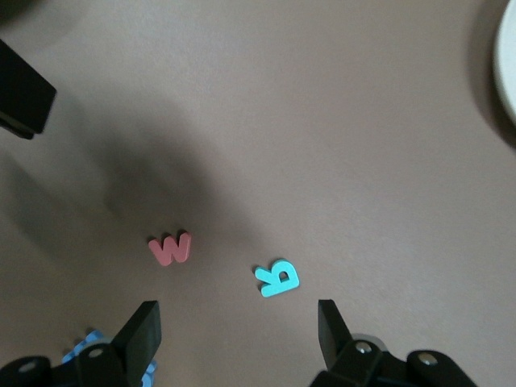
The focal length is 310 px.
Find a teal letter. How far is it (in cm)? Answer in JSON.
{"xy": [276, 278], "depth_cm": 27.0}
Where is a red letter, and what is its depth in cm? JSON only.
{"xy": [170, 247], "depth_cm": 27.1}
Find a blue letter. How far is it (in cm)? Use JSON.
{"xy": [88, 338], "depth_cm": 26.8}
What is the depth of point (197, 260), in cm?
27.7
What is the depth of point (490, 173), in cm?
28.1
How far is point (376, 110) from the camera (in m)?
0.280
